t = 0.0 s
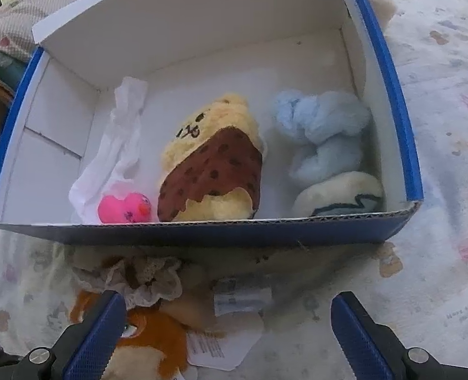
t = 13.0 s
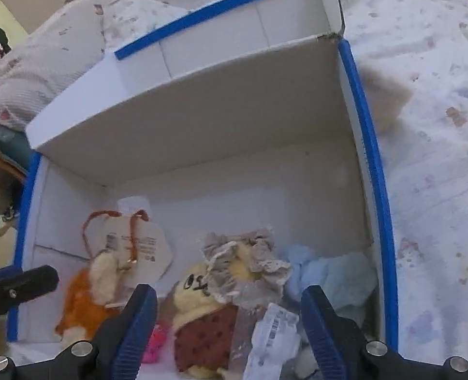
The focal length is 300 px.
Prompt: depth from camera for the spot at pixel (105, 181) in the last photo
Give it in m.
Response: roughly 0.375 m

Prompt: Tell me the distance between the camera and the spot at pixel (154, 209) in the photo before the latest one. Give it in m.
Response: roughly 0.266 m

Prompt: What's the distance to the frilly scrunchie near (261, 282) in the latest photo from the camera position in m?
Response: roughly 0.191 m

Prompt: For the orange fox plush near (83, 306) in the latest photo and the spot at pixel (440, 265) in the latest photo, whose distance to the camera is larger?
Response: the orange fox plush near (83, 306) in the latest photo

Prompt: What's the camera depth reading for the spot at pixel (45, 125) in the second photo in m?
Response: roughly 0.314 m

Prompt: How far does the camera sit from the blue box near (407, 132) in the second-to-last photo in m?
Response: roughly 0.102 m

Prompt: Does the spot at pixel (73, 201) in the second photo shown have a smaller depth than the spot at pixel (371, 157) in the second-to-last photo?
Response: nope

